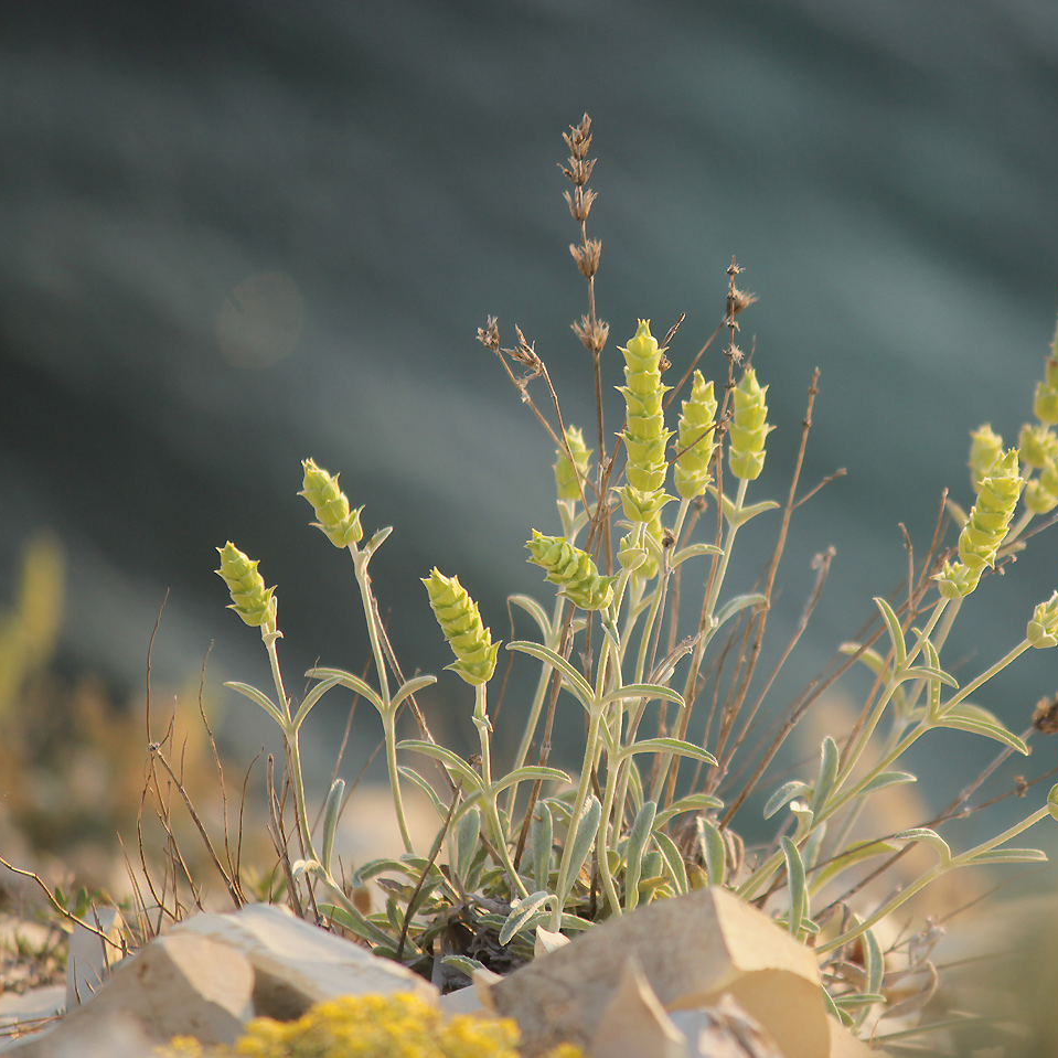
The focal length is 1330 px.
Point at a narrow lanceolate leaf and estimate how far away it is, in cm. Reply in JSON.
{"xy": [794, 888], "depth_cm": 37.3}
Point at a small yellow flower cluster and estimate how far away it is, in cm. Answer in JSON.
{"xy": [643, 428], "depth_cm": 32.7}
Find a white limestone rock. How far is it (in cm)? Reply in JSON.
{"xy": [300, 960], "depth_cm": 31.3}
